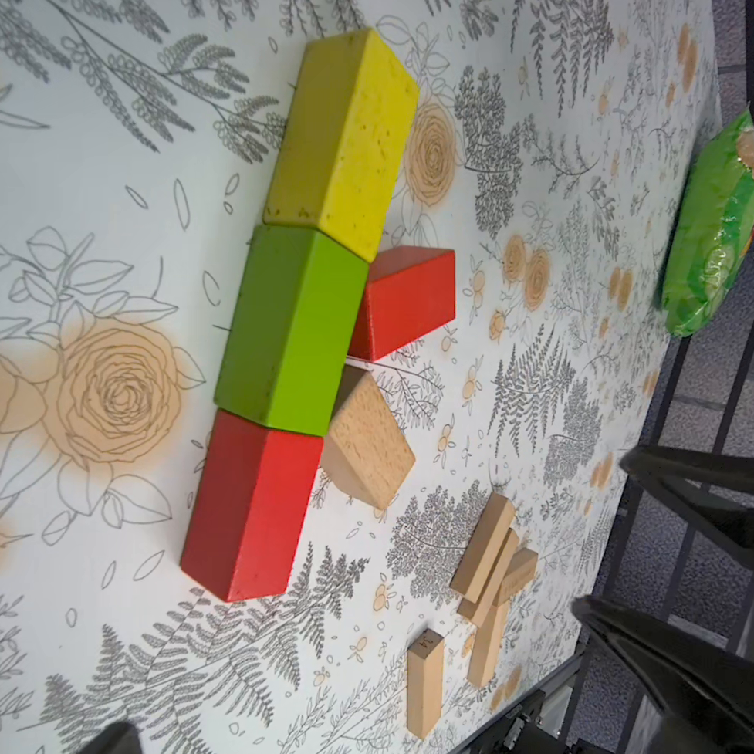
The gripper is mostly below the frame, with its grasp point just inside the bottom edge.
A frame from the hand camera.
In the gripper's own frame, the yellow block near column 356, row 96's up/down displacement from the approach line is 11 cm up.
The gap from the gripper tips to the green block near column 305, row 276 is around 13 cm.
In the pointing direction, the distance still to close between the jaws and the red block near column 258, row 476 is 9 cm.
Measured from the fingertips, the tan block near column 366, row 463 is 13 cm away.
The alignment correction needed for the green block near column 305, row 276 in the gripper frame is 3 cm left and 6 cm up.
